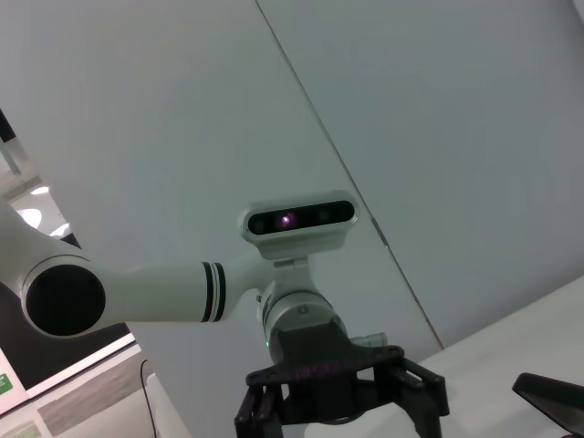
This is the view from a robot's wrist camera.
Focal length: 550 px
Tell me the distance from the viewpoint to pixel 333,65. Answer in cm. Return JSON.

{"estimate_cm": 76.6}

Can you tell if pixel 139,250 is more than 60 cm away from the camera? Return JSON.

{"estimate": true}

is pixel 136,124 more distant from the lens than pixel 536,368
Return JSON.

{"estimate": true}

depth of pixel 418,263
Answer in cm. Return JSON.

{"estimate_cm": 80.2}

What distance separates pixel 467,69 from the camera, in cm? Return JSON.

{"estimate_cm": 77.5}

Give me the range from the camera to pixel 359,109. Answer in cm. Return JSON.

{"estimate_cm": 77.7}

